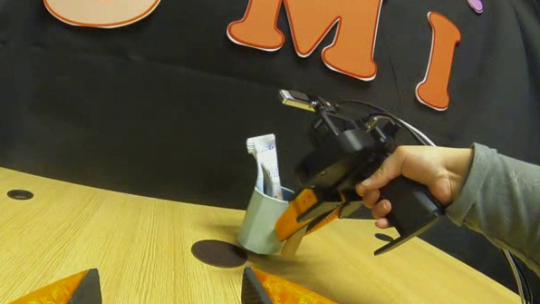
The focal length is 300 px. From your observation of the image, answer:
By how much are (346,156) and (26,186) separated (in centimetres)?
63.8

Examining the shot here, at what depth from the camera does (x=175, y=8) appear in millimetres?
499

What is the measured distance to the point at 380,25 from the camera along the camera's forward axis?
24.90 inches

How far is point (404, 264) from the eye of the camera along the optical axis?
1.964ft

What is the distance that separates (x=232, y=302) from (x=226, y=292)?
26 mm

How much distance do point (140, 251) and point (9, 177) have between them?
409mm

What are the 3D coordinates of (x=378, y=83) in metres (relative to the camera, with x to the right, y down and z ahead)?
(0.284, -0.186, 0.679)

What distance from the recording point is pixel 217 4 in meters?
0.519

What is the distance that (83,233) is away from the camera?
1.336ft

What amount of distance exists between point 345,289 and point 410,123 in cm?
51.5

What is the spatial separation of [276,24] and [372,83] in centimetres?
28.3

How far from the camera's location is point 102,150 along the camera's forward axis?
1.828ft

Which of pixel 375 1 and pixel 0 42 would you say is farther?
pixel 375 1

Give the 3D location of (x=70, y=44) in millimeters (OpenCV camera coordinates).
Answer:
(-395, -265, 457)

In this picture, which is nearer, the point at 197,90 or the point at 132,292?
the point at 132,292

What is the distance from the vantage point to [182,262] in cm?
43.4

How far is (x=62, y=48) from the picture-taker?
45.4cm

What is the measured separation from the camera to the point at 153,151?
59.7 cm

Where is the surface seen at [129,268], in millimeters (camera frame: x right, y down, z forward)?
(-199, 204, 368)

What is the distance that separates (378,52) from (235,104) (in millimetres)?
392

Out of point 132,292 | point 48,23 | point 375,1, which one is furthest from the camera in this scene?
point 375,1

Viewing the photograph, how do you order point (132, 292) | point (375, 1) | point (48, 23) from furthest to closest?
point (375, 1), point (48, 23), point (132, 292)
